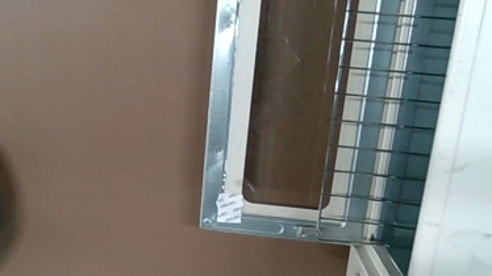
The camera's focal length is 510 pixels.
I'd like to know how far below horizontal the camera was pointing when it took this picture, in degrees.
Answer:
79
